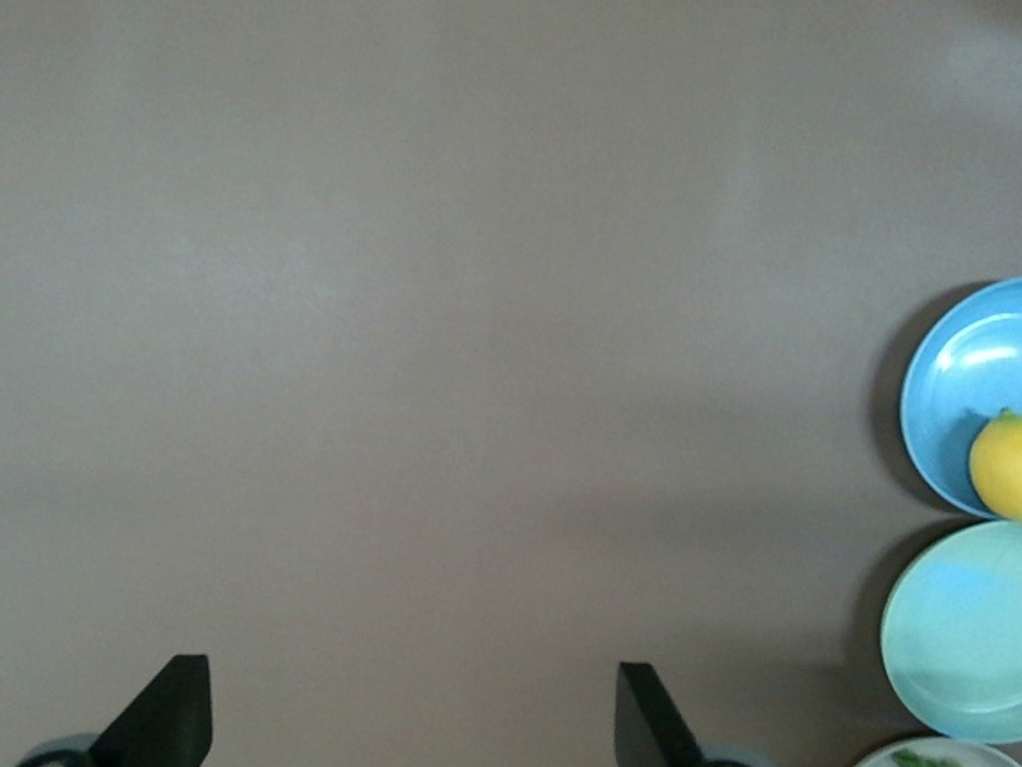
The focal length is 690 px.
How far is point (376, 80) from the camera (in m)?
0.552
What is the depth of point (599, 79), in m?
0.549
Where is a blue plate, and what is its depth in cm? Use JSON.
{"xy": [948, 383], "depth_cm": 56.8}
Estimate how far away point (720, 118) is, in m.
0.551
